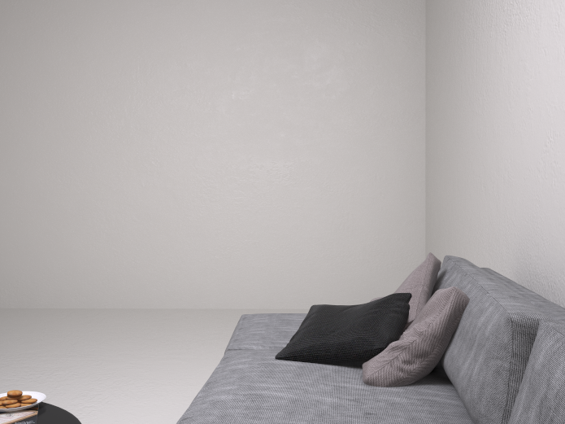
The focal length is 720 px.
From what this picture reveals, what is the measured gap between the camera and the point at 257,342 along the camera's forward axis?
9.05ft

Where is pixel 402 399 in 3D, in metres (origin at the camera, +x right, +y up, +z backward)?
(0.33, -0.52, -2.00)

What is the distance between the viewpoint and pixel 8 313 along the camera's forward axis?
629 cm

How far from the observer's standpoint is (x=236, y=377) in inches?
88.1

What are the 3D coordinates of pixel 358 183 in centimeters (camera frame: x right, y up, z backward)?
(67, 25, -628)

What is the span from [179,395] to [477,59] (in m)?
2.34

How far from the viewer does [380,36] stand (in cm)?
623

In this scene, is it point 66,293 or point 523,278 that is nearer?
point 523,278

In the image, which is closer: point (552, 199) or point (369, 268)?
point (552, 199)

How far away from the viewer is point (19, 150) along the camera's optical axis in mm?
6540

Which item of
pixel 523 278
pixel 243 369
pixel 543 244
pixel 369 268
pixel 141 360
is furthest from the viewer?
pixel 369 268

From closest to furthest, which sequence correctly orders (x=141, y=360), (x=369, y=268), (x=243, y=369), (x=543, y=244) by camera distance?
1. (x=243, y=369)
2. (x=543, y=244)
3. (x=141, y=360)
4. (x=369, y=268)

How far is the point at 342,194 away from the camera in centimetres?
630

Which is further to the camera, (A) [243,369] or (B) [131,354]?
(B) [131,354]

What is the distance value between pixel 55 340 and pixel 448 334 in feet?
12.1

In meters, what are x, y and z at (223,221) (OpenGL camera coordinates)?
(-0.52, -0.09, -6.40)

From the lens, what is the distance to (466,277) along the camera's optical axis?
7.86 feet

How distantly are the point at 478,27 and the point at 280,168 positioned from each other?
112 inches

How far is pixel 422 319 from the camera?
2200 millimetres

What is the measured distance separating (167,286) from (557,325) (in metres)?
5.26

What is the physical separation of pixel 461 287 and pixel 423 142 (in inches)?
158

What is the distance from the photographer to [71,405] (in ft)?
11.6

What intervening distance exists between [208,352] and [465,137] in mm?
2106
